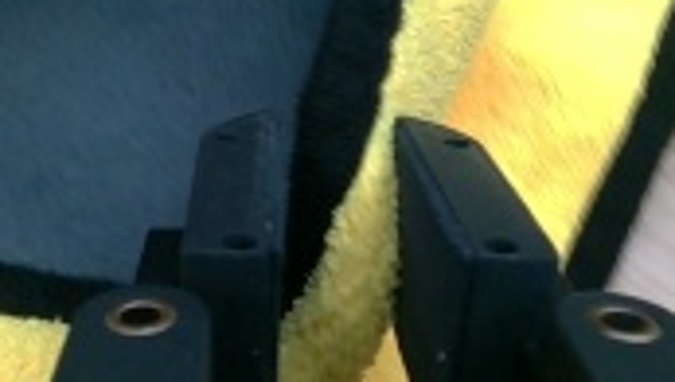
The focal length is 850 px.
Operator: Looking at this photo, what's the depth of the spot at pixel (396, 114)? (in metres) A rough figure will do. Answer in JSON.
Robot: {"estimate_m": 0.12}
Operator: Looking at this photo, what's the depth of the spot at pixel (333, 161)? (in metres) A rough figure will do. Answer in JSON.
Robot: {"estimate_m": 0.11}
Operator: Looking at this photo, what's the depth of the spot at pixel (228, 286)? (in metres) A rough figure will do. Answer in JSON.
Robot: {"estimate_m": 0.08}
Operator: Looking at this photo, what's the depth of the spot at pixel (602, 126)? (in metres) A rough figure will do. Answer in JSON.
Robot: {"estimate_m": 0.18}
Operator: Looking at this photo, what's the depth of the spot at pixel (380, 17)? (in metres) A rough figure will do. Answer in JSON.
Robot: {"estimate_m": 0.13}
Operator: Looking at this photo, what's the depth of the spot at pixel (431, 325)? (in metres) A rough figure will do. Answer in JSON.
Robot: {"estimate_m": 0.09}
